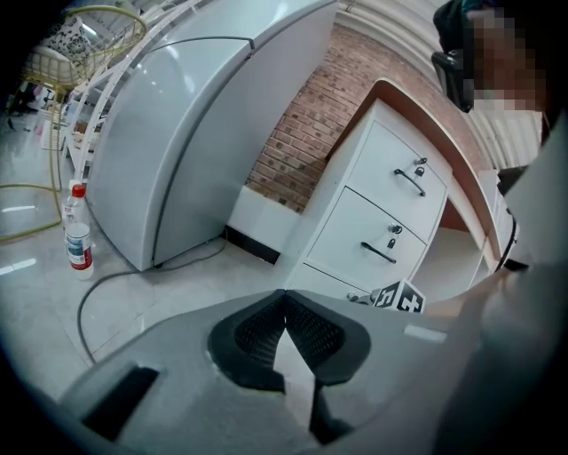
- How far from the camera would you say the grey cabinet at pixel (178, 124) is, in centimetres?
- ~19.3 centimetres.
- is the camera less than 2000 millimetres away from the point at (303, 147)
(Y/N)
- Y.
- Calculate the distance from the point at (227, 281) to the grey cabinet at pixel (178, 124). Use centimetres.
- ~52.2 centimetres.
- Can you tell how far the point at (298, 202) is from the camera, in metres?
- ~0.815 metres.
